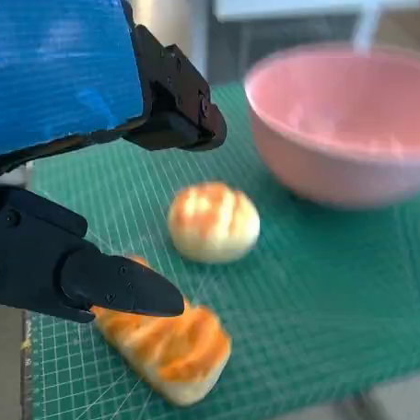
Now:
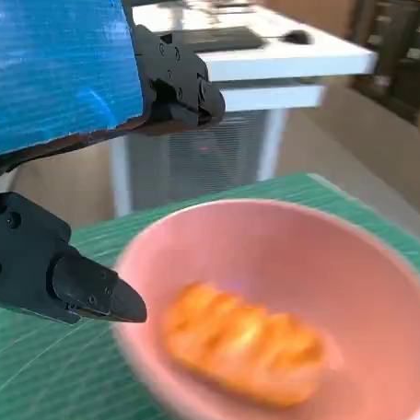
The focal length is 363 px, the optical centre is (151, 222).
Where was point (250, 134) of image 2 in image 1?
[330, 30]
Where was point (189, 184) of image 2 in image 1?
hidden
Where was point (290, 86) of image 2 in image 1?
out of view
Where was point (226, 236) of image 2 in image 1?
[317, 73]
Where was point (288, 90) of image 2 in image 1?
out of view
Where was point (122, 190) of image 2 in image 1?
hidden
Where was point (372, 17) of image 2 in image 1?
out of view
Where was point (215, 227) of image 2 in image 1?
[309, 64]
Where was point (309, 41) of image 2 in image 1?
out of view
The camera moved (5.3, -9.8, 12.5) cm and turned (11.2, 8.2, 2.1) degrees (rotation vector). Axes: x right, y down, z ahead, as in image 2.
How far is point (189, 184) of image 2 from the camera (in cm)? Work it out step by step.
In image 1: hidden, so can't triangulate
Depth by eye ≈ 122.6 cm
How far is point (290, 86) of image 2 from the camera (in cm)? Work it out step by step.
In image 1: out of view, so can't triangulate
Depth by eye ≈ 96.3 cm
